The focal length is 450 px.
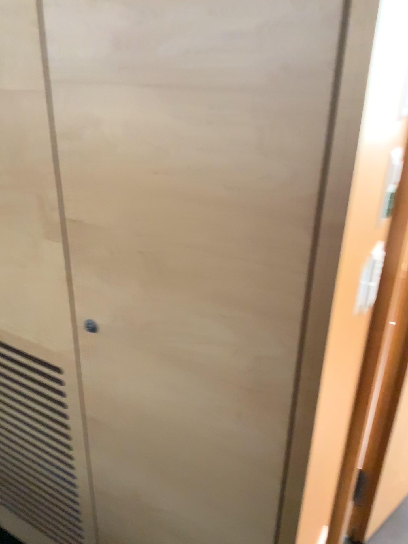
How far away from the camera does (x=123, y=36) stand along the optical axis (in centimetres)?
72

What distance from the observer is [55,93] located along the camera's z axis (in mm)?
838

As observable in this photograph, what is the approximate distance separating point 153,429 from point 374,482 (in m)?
0.95

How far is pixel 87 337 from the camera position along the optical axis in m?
1.04

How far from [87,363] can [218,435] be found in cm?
36

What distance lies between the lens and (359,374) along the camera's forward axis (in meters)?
1.26

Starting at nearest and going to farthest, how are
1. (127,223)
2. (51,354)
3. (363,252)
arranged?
1. (127,223)
2. (363,252)
3. (51,354)

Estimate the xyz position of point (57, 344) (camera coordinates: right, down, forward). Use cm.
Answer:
(-36, 19, 111)

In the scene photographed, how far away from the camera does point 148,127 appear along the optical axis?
0.76m

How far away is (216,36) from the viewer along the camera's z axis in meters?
0.65

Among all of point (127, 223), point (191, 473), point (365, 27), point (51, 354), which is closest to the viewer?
point (365, 27)

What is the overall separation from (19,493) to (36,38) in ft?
4.63

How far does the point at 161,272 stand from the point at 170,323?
11 cm

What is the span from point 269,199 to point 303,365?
0.28 meters

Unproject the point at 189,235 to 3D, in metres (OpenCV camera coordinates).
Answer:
(-0.02, -0.05, 0.79)

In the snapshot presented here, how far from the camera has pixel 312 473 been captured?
105cm

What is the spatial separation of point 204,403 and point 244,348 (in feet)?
0.58

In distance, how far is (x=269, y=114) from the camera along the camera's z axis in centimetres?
65

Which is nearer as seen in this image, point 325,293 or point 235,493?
point 325,293

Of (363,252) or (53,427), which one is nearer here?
(363,252)

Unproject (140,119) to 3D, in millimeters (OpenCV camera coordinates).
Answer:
(-106, -247, 759)

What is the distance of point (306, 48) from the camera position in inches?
23.3

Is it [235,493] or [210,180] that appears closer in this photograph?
[210,180]
